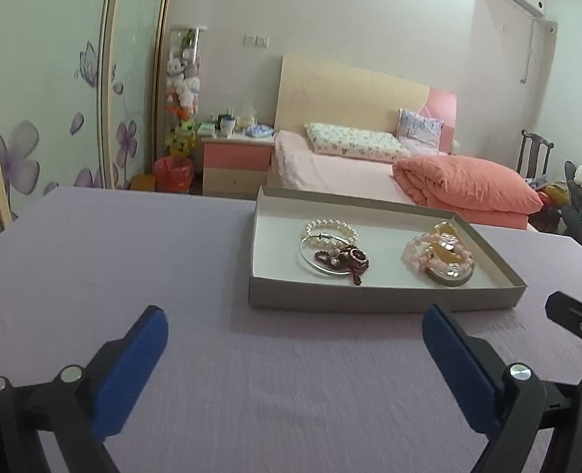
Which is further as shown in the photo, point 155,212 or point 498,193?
point 498,193

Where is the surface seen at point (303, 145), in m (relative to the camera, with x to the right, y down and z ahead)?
(0.079, -0.579, 1.910)

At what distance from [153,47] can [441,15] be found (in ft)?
7.253

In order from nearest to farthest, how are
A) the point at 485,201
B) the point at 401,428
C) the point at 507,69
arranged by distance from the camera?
the point at 401,428, the point at 485,201, the point at 507,69

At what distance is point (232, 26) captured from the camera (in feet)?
5.727

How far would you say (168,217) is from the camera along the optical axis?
1.263 feet

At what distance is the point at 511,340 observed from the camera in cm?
26.0

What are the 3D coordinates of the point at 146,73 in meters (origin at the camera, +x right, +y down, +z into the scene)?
(-0.933, -1.028, 1.624)

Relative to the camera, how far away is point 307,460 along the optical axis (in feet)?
0.512

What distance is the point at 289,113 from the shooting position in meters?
2.054

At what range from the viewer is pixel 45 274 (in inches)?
9.75

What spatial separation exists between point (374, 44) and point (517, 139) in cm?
184.5

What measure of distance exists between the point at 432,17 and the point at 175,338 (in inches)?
105.96

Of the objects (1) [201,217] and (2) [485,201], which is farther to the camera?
(2) [485,201]

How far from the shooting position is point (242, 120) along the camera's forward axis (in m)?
2.005

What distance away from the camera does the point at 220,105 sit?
202.7 cm

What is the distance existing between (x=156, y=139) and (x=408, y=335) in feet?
7.229

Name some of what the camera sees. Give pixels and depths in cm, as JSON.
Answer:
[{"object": "lilac tablecloth", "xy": [146, 257], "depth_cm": 30.8}, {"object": "shallow grey tray", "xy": [378, 297], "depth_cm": 27.1}]
